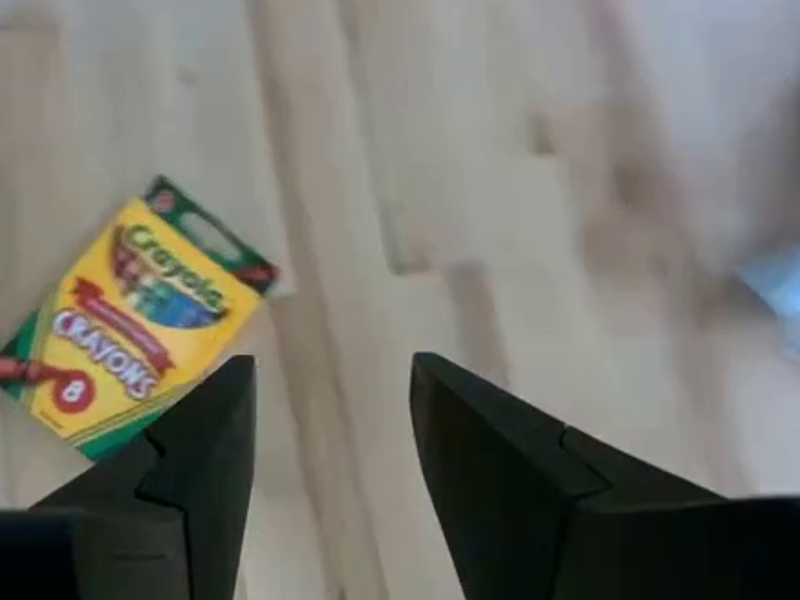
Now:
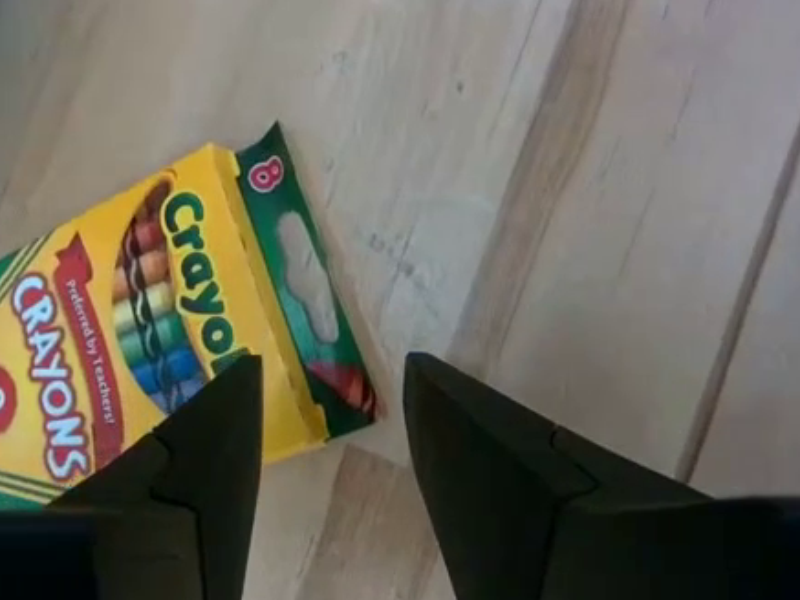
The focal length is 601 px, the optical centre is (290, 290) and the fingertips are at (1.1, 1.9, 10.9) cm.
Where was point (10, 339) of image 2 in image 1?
[66, 351]
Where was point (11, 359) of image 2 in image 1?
[74, 361]
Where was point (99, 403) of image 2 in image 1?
[145, 347]
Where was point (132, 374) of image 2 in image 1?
[157, 322]
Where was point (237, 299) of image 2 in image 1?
[191, 259]
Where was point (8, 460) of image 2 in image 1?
[104, 411]
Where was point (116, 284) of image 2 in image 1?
[120, 287]
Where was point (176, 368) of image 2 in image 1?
[179, 305]
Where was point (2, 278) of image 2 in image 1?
[38, 325]
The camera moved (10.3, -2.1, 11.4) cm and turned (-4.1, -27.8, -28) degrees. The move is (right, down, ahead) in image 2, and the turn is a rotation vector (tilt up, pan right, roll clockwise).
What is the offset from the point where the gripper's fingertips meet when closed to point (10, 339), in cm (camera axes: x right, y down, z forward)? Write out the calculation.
Same point in image 1: (66, 351)
Lens distortion: small
With the camera's turn undone = (66, 351) rotated by (4.1, 27.8, 28) degrees = (365, 269)
Shift in x = 365 - 10 = 355 px
Pixels from centre = 365 - 290 = 75 px
Depth = (focal length * move right - pixels from centre * move ahead) / shift = (601 * 10.3 - 75 * 11.4) / 355 = (6190.3 - 855) / 355 = 5335.3 / 355 = 15.0 cm
Right of the camera = (x - centre x) * depth / focal length = (10 - 290) * 15.0 / 601 = -7.0 cm
Down from the camera = (y - centre y) * depth / focal length = (339 - 290) * 15.0 / 601 = 1.2 cm
Offset = (right, down, depth) - fingertips = (-7.0, 1.2, 15.0) - (1.1, 1.9, 10.9) = (-8.1, -0.7, 4.1) cm
If I closed now, would that point be between the fingertips? no
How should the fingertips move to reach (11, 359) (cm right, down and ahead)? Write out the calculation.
Same point in image 1: (74, 361)
Lens distortion: small
With the camera's turn undone = (74, 361) rotated by (4.1, 27.8, 28) degrees = (367, 281)
Shift in x = 367 - 11 = 356 px
Pixels from centre = 367 - 290 = 77 px
Depth = (focal length * move right - pixels from centre * move ahead) / shift = (601 * 10.3 - 77 * 11.4) / 356 = (6190.3 - 877.8) / 356 = 5312.5 / 356 = 14.9 cm
Right of the camera = (x - centre x) * depth / focal length = (11 - 290) * 14.9 / 601 = -6.9 cm
Down from the camera = (y - centre y) * depth / focal length = (359 - 290) * 14.9 / 601 = 1.7 cm
Offset = (right, down, depth) - fingertips = (-6.9, 1.7, 14.9) - (1.1, 1.9, 10.9) = (-8.0, -0.2, 4.0) cm
If I closed now, would that point be between the fingertips? no
